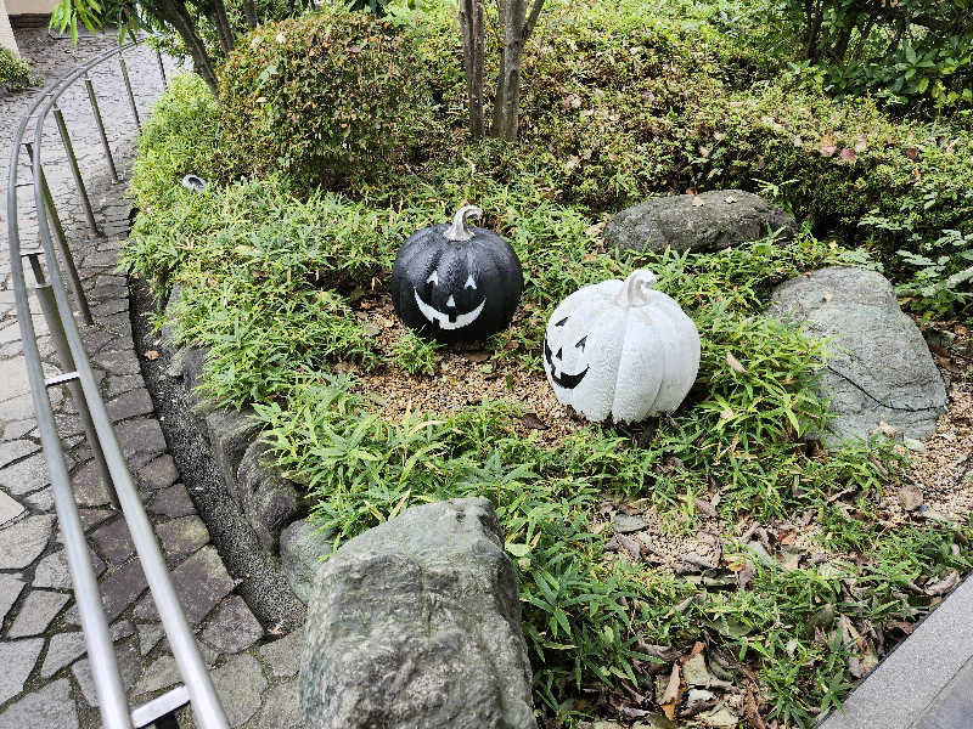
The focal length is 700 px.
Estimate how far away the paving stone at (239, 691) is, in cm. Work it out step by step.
Endpoints: (228, 659), (250, 718)
Physical size ≈ 24.4 cm
Apparent size = √((250 − 228)² + (718 − 659)²) = 63 px
Distance from the camera = focal length × physical size / apparent size = 700 × 24.4 / 63 = 271.1 cm
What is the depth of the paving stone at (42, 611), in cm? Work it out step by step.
Endpoints: (8, 636), (69, 596)
Physical size ≈ 31.7 cm
Apparent size = √((69 − 8)² + (636 − 596)²) = 73 px
Distance from the camera = focal length × physical size / apparent size = 700 × 31.7 / 73 = 304.0 cm
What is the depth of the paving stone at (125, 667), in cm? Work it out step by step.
Endpoints: (78, 684), (139, 658)
Physical size ≈ 26.4 cm
Apparent size = √((139 − 78)² + (684 − 658)²) = 66 px
Distance from the camera = focal length × physical size / apparent size = 700 × 26.4 / 66 = 280.0 cm
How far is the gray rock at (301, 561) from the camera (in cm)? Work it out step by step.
Endpoints: (305, 519), (305, 604)
Physical size ≈ 35.1 cm
Apparent size = 604 − 519 = 85 px
Distance from the camera = focal length × physical size / apparent size = 700 × 35.1 / 85 = 289.1 cm
